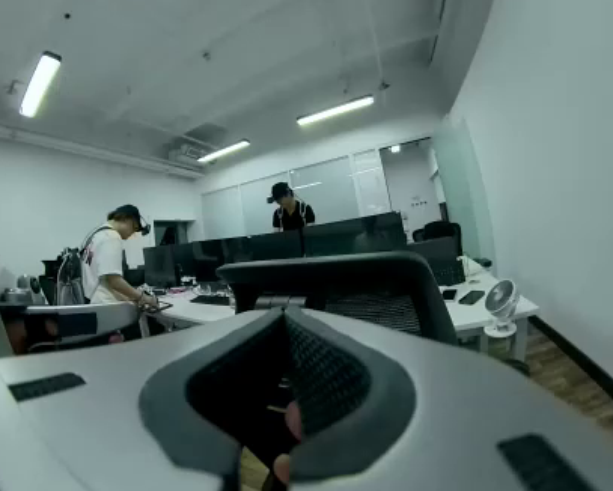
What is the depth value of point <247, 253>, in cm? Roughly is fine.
160 centimetres
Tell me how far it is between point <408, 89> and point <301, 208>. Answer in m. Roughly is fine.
2.45 metres
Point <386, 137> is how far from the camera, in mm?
2863 millimetres
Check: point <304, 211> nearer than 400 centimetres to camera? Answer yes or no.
yes
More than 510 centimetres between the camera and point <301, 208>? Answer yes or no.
no
